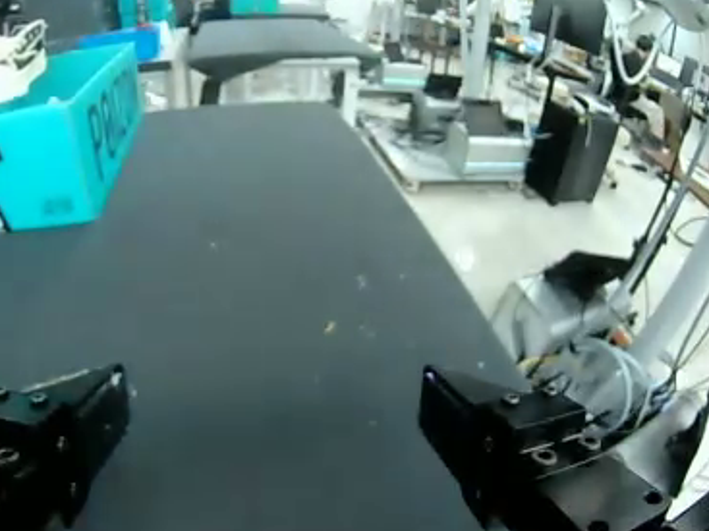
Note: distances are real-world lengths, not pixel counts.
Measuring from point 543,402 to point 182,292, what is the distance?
0.346m

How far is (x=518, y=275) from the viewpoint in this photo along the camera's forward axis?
5.332ft

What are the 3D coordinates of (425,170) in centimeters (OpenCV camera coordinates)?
(37.8, -47.6, 205.2)

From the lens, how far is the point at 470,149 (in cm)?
192.7

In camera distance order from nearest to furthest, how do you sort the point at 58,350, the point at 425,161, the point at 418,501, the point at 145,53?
the point at 418,501
the point at 58,350
the point at 145,53
the point at 425,161

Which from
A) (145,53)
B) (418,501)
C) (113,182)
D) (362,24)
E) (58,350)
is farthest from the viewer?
(362,24)

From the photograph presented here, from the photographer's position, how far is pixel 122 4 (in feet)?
4.357

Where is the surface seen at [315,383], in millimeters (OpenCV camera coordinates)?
(-28, 92, 310)

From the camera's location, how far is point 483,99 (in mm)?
1922

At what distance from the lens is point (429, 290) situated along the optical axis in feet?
1.337

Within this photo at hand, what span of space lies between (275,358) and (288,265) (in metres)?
0.116

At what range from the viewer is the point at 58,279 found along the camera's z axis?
0.345 m

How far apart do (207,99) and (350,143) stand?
2.948 feet

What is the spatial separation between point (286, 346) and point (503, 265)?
1496 mm

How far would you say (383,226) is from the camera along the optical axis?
0.484 m

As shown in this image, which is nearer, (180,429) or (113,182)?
(180,429)

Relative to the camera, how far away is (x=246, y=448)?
0.847 feet

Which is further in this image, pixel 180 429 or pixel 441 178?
pixel 441 178

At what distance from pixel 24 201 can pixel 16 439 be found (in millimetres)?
467

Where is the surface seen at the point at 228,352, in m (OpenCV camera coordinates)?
(-0.100, 0.073, 0.319)

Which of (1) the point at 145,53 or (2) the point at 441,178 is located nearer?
(1) the point at 145,53

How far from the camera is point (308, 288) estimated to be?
0.389m

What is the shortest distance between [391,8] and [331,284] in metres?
3.979
